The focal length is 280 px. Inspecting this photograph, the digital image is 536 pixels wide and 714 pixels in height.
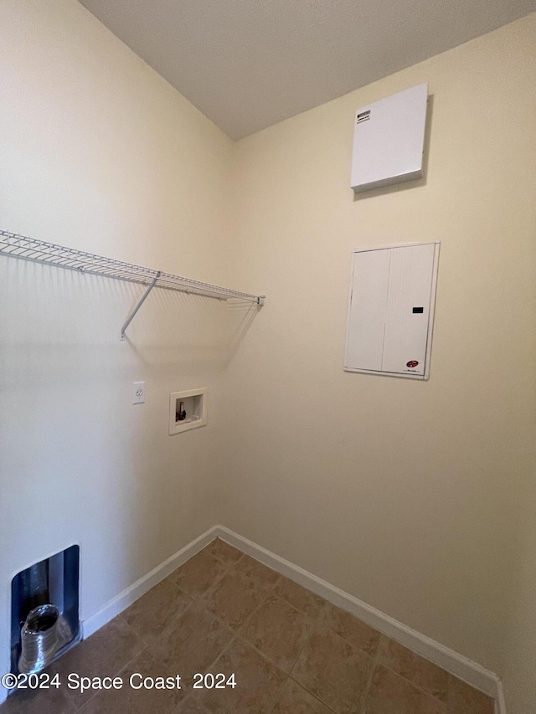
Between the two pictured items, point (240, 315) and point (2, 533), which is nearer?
point (2, 533)

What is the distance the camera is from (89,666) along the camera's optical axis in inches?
45.7

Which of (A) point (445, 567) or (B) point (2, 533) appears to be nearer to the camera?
(B) point (2, 533)

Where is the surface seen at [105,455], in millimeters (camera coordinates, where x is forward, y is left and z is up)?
(1304, 763, -465)

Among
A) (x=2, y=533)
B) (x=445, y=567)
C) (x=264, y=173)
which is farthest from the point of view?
(x=264, y=173)

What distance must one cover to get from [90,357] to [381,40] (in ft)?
5.98

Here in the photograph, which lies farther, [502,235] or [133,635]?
[133,635]

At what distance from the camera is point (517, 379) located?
1.07m

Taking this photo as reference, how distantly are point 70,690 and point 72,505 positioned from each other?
2.20ft

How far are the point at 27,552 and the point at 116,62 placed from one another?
2.08 meters

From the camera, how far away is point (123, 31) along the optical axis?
118 cm

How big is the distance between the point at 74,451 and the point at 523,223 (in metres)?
2.03

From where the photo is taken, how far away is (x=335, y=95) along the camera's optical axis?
1.43m

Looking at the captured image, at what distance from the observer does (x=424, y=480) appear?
4.15ft

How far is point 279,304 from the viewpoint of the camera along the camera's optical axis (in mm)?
1665

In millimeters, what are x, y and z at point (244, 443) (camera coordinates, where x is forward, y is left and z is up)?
(1838, 153, -572)

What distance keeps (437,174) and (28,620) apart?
2.54m

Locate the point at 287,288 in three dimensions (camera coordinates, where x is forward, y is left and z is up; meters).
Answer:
(1.63, -0.12, 0.40)

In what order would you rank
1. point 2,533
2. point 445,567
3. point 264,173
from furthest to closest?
1. point 264,173
2. point 445,567
3. point 2,533

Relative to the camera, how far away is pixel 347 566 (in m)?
1.47

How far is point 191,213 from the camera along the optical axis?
5.26 ft

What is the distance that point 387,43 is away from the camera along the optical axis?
3.82ft

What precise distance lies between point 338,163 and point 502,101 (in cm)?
66
